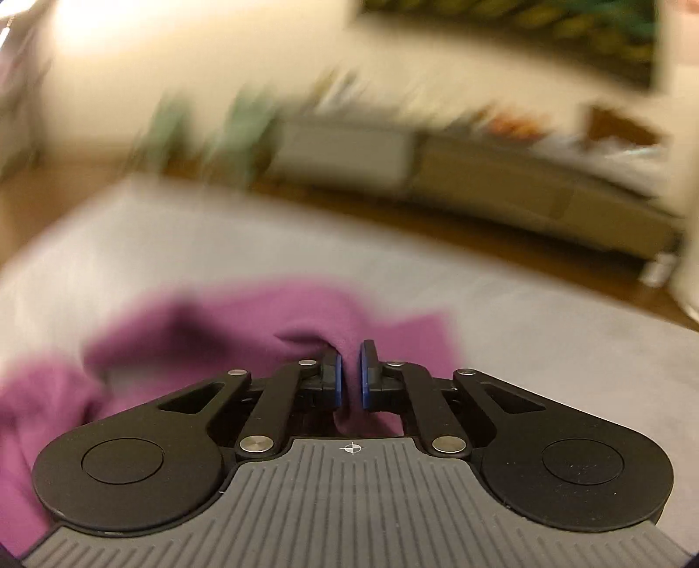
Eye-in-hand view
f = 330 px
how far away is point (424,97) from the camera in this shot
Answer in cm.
around 102.0cm
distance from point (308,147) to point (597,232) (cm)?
around 113.3cm
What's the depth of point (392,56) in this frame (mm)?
around 1104mm
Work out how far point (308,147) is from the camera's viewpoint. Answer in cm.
around 119.2cm
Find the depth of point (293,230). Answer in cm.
around 43.2cm
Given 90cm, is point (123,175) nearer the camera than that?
no
